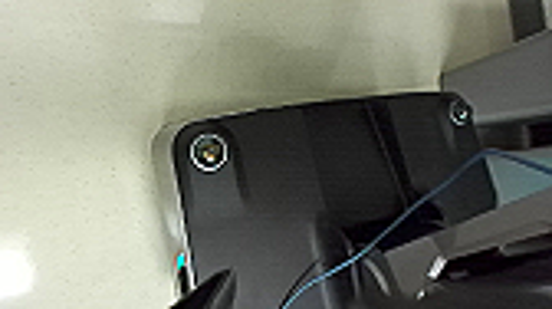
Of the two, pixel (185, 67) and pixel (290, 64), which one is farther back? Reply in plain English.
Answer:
Pixel (290, 64) is the more distant one.
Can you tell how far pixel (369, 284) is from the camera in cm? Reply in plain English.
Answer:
Approximately 41.3 cm.
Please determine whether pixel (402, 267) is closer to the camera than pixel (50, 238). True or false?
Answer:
true
